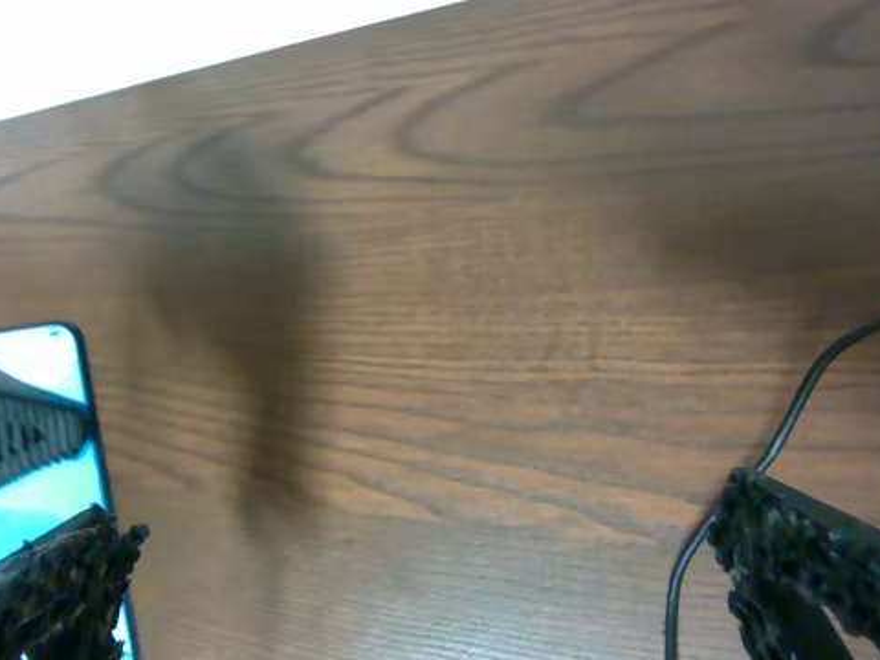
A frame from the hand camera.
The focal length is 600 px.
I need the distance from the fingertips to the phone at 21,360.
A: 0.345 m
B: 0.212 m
B: 0.212 m
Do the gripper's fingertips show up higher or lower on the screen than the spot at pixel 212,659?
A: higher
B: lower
A: higher
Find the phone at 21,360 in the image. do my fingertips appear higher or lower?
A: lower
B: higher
A: lower
